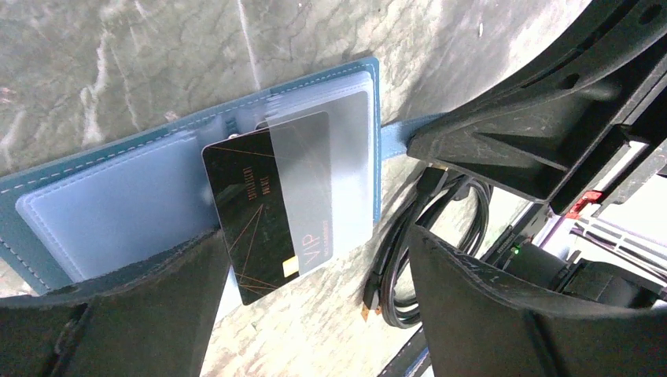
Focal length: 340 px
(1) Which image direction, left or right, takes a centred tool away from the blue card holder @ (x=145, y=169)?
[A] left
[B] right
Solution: B
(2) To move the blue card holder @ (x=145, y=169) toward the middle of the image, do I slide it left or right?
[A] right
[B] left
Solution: A
